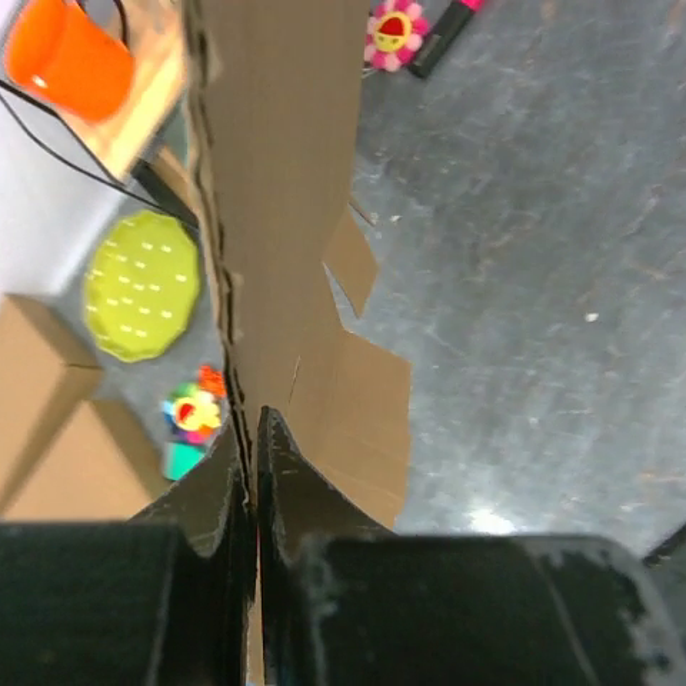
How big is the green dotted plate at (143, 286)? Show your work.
Real span ≈ 19.0 cm
Opposite edges: (117, 357), (164, 216)
Span in pixels = √((164 - 117)² + (357 - 216)²) = 149 px
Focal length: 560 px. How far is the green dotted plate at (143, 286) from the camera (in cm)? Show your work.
Depth = focal length × real span / span in pixels = 560 × 19.0 / 149 = 71.4 cm
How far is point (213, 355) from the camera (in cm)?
66.7
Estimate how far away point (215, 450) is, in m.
0.111
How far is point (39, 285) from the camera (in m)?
0.833
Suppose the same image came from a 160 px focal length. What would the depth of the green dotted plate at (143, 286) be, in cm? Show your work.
Depth = focal length × real span / span in pixels = 160 × 19.0 / 149 = 20.4 cm
